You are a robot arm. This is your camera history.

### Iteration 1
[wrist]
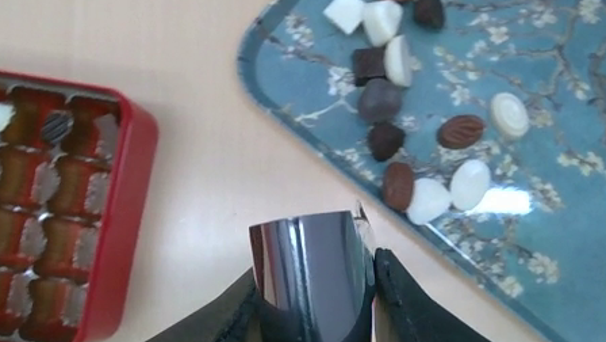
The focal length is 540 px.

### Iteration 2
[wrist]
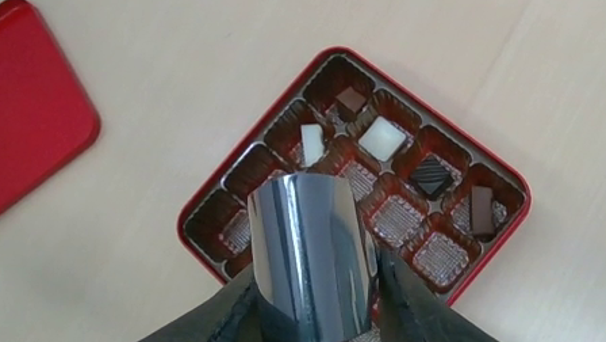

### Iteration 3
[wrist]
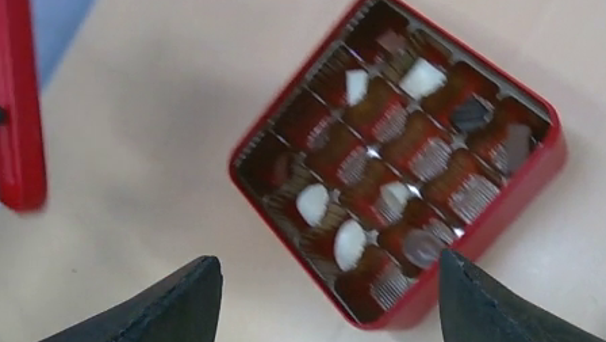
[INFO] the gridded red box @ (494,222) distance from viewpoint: 33.3 cm
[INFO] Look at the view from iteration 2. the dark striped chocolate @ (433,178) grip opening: 2.6 cm
